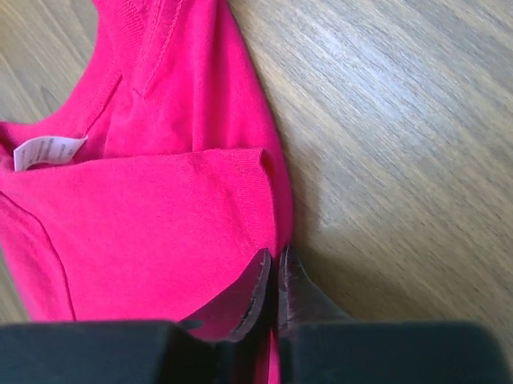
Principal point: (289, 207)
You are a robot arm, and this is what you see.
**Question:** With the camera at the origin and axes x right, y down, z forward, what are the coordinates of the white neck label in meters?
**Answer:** (-0.143, -0.032, 0.206)

